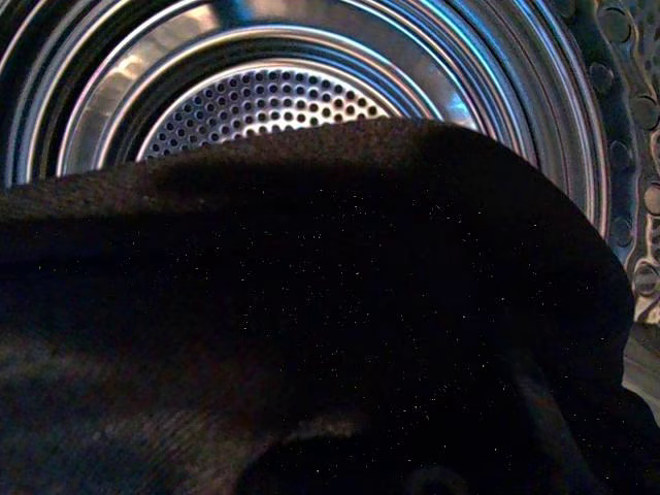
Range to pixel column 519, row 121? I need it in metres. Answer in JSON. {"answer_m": 0.383}
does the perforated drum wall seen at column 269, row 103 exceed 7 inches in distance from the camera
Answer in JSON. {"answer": true}
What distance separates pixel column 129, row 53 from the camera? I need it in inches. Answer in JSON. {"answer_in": 14.7}
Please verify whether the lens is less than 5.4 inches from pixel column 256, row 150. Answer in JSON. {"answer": true}
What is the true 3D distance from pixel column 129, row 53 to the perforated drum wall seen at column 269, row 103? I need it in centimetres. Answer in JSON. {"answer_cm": 13.2}
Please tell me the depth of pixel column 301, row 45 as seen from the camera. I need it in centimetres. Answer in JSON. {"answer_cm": 40.1}
